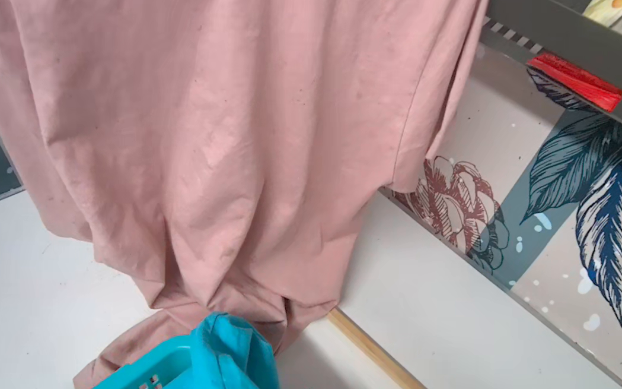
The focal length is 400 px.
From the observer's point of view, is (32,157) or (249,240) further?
(249,240)

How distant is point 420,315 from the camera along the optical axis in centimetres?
54.8

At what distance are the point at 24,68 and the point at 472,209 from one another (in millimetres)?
590

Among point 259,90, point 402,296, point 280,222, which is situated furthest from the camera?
point 402,296

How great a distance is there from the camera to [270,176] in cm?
40.9

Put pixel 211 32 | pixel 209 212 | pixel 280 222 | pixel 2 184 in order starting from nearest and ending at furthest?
pixel 211 32 → pixel 209 212 → pixel 280 222 → pixel 2 184

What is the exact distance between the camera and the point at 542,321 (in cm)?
59.9

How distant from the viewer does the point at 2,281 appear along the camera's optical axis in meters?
0.50

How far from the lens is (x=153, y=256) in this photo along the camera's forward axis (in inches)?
15.97

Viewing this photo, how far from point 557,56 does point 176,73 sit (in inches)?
12.40

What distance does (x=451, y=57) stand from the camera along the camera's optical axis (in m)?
0.37

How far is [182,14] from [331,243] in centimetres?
29.0

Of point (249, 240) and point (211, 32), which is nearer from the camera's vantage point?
point (211, 32)

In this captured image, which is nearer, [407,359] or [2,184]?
[407,359]

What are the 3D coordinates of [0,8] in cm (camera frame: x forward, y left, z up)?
(29.2, 20.7, 11.3)

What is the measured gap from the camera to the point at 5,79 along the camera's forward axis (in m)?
0.32

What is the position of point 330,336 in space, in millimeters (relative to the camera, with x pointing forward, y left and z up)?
(507, -27, -176)

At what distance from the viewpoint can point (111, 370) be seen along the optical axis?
409mm

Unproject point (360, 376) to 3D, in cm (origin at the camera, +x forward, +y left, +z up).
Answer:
(47.5, -6.2, -21.3)

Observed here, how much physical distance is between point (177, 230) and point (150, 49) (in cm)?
16.4

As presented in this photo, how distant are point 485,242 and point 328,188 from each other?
0.34 metres

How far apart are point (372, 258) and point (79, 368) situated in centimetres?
40.5

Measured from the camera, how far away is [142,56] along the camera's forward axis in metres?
0.33
